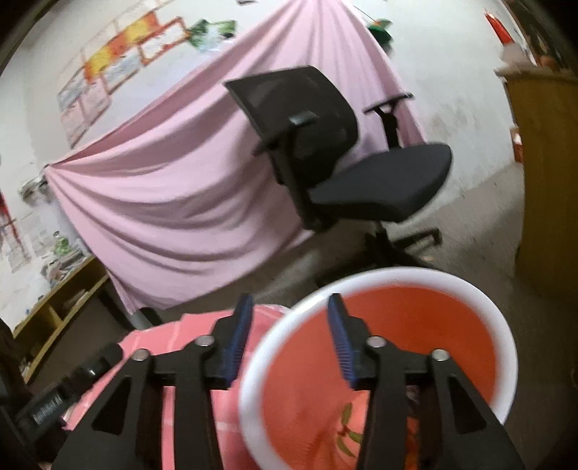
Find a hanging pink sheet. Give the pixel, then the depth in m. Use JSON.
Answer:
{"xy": [163, 199], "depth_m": 0.854}

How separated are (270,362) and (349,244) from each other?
964mm

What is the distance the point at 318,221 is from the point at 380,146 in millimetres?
578

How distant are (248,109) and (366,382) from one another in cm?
70.8

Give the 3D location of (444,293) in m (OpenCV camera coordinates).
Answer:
(0.182, 0.060, 0.205)

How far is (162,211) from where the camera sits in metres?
0.878

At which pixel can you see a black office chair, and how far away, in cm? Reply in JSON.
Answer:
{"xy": [361, 181], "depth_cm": 54.2}

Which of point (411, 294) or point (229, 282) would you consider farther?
point (229, 282)

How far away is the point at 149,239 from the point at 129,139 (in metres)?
0.499

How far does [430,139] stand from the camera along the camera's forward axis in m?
0.938

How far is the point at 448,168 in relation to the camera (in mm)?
474

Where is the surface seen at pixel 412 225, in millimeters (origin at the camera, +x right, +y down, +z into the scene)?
(699, -91, 1094)

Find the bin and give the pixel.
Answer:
(481, 300)

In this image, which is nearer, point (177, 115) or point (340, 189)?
point (340, 189)

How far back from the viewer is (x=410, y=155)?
561 millimetres

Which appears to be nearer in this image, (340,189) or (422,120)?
(340,189)

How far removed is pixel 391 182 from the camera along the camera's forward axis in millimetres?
444

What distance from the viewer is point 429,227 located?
1010mm

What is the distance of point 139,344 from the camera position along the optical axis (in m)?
0.300

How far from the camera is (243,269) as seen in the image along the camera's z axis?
3.318 ft
